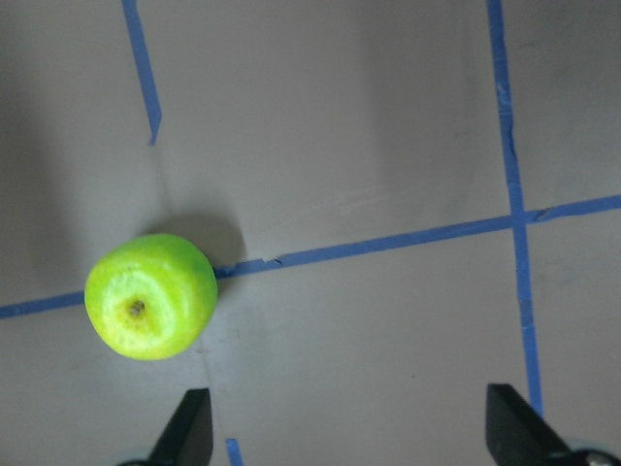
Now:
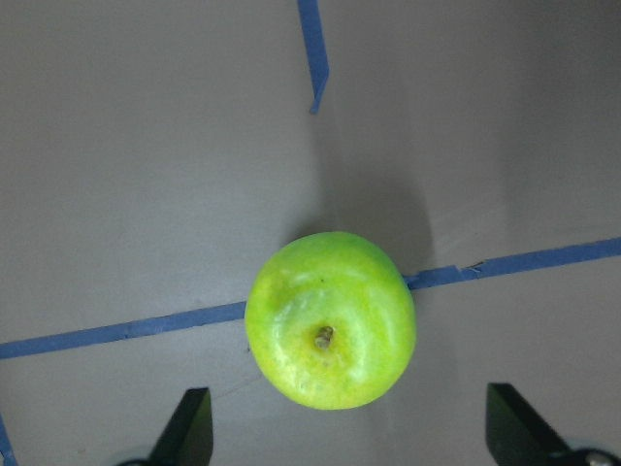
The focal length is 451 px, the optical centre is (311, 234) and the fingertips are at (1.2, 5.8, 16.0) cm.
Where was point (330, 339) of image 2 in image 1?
[140, 309]
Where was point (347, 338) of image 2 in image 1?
[151, 308]
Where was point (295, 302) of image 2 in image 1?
[115, 283]
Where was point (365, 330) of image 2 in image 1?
[163, 302]
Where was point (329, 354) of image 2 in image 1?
[139, 320]
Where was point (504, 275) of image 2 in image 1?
[297, 265]
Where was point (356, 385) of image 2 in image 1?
[158, 341]
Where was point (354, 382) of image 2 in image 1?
[157, 339]
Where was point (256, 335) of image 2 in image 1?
[90, 307]
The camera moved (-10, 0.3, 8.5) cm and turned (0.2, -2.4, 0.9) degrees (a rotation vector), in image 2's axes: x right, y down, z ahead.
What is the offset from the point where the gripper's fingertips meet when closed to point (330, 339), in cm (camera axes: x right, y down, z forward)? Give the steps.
Match in image 1: (140, 309)
Lens distortion: small
Corrected for the turn = (140, 309) rotated by (-0.2, 2.4, -0.9) degrees = (162, 312)
Parallax in x = 162 - 330 = -168 px
Pixels from centre = 162 - 311 = -149 px
Depth = (focal length * move right - pixels from centre * move ahead) / parallax = (451 * (-10) - (-149) * 8.5) / (-168) = (-4510 - (-1266.5)) / (-168) = -3243.5 / (-168) = 19.3 cm
Right of the camera = (x - centre x) * depth / focal length = (330 - 311) * 19.3 / 451 = 0.8 cm
Down from the camera = (y - centre y) * depth / focal length = (339 - 234) * 19.3 / 451 = 4.5 cm
Offset = (right, down, depth) - fingertips = (0.8, 4.5, 19.3) - (1.2, 5.8, 16.0) = (-0.4, -1.3, 3.3) cm
Would closing now pinch that exact spot? no
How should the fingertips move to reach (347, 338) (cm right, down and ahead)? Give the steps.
Match in image 1: (151, 308)
Lens distortion: small
Corrected for the turn = (151, 308) rotated by (-0.2, 2.4, -0.9) degrees = (173, 311)
Parallax in x = 173 - 347 = -174 px
Pixels from centre = 173 - 311 = -138 px
Depth = (focal length * move right - pixels from centre * move ahead) / parallax = (451 * (-10) - (-138) * 8.5) / (-174) = (-4510 - (-1173)) / (-174) = -3337 / (-174) = 19.2 cm
Right of the camera = (x - centre x) * depth / focal length = (347 - 311) * 19.2 / 451 = 1.5 cm
Down from the camera = (y - centre y) * depth / focal length = (338 - 234) * 19.2 / 451 = 4.4 cm
Offset = (right, down, depth) - fingertips = (1.5, 4.4, 19.2) - (1.2, 5.8, 16.0) = (0.3, -1.4, 3.2) cm
Would closing now pinch that exact spot? no
